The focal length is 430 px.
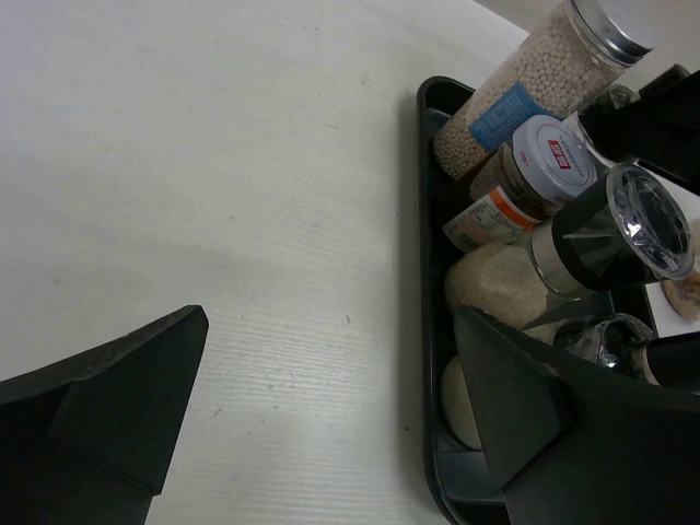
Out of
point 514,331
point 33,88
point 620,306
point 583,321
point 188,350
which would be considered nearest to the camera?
point 514,331

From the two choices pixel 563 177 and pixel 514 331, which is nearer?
pixel 514 331

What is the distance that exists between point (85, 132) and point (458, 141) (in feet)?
0.835

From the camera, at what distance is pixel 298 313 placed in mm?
251

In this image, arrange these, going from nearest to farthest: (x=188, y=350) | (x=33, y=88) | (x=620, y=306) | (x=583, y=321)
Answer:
(x=188, y=350), (x=583, y=321), (x=33, y=88), (x=620, y=306)

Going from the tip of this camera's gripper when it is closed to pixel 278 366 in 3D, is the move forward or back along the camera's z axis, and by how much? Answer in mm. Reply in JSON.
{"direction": "forward", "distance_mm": 84}

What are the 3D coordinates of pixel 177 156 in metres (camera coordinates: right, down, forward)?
(-0.099, -0.067, 0.255)

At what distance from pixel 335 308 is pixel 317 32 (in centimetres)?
24.0

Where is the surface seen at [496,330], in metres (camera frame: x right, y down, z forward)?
(0.041, 0.016, 0.113)

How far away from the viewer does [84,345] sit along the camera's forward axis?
0.651 feet

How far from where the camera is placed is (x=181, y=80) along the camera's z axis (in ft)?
0.907

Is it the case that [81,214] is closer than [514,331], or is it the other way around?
[514,331]

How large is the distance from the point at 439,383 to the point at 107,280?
7.89 inches

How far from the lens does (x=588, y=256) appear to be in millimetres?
210

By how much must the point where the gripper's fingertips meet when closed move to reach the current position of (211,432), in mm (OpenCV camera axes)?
(-59, 64, 58)

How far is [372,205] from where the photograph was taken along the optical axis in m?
0.307

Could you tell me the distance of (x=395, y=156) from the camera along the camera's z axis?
0.337 m

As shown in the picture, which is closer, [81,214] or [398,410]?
[81,214]

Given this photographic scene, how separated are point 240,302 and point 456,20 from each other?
0.408 meters

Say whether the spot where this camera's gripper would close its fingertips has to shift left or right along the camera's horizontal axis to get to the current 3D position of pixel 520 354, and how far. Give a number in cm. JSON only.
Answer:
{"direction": "right", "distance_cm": 4.5}

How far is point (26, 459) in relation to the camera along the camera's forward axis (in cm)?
6.9

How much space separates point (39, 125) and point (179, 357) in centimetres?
18.2

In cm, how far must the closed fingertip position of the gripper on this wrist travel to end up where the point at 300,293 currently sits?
10.9

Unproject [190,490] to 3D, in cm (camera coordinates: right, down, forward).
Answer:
(-7.0, 10.2, 19.5)

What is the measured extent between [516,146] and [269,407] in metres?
0.208

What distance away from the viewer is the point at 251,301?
0.792 feet

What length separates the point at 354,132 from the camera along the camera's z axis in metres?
0.328
